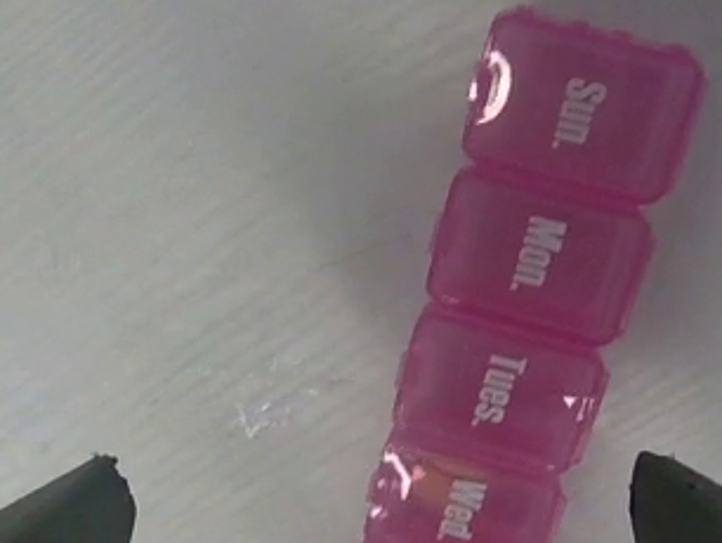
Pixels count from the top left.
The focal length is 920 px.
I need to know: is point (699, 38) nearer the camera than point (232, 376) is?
yes

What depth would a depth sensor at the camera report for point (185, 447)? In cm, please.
approx. 22.1 cm

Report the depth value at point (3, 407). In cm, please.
approx. 22.6 cm

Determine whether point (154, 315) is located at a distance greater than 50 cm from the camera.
no

